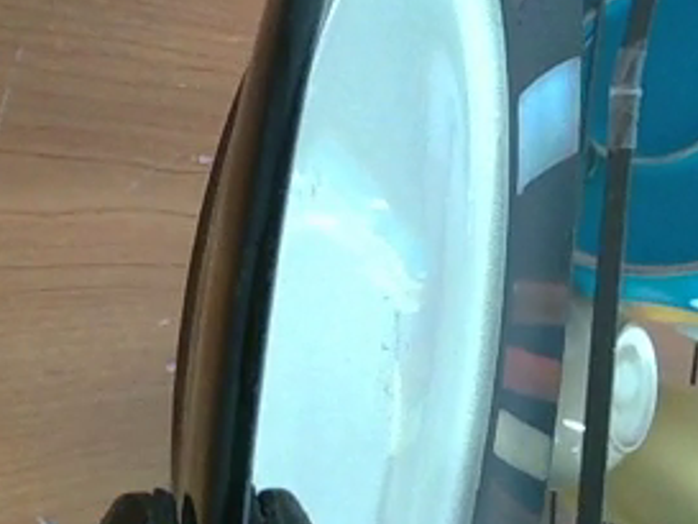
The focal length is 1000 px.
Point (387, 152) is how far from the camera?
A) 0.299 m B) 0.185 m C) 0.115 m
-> B
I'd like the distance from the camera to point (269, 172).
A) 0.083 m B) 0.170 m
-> A
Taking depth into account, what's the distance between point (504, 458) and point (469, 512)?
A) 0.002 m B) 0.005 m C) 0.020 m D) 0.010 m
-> C
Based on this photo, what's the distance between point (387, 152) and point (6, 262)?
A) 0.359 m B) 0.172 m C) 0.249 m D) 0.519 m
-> B
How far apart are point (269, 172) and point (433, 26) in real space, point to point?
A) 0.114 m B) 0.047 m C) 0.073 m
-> A
